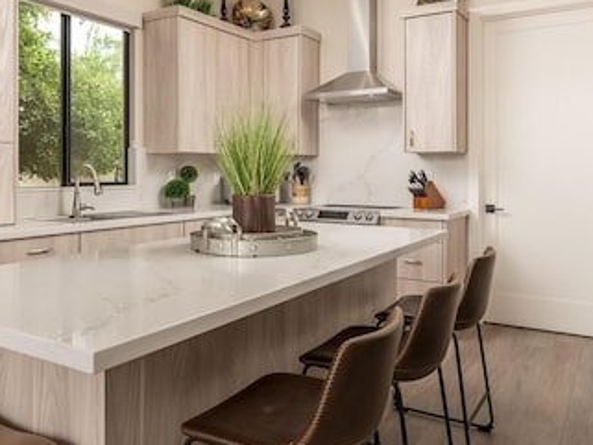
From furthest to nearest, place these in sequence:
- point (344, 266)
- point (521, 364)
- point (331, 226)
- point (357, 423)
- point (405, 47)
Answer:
point (405, 47)
point (521, 364)
point (331, 226)
point (344, 266)
point (357, 423)

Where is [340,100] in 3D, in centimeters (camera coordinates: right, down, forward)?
(37, -104, 493)

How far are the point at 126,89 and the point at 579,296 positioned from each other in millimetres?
3607

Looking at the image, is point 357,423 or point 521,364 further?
point 521,364

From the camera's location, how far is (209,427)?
4.52ft

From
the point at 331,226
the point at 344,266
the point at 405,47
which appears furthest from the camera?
the point at 405,47

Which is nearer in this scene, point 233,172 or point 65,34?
point 233,172

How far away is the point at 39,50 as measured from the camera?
3.62 meters

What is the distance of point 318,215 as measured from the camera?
4.56 m

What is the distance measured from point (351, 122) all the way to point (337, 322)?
2.92 metres

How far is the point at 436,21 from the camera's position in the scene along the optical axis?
4.25 meters

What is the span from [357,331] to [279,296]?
35.3 inches

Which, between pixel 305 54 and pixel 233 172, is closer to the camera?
pixel 233 172

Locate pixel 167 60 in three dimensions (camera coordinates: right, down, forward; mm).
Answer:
(-959, -1204, 4193)

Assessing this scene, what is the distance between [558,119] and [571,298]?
1272mm

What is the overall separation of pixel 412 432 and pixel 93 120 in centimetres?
289

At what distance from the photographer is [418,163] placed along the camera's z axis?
4.77 m

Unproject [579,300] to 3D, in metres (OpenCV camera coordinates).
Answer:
(1.97, 0.52, 4.33)

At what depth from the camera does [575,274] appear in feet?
14.2

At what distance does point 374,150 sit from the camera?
4.95m

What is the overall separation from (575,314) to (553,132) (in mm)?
1299

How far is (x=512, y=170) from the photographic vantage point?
177 inches

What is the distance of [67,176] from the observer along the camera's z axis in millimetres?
3863
